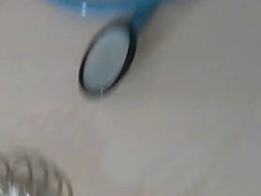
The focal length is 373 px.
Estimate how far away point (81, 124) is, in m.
0.23
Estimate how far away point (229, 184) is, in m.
0.19
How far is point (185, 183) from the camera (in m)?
0.20
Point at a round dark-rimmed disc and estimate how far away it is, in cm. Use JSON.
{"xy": [108, 60], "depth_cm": 21.3}
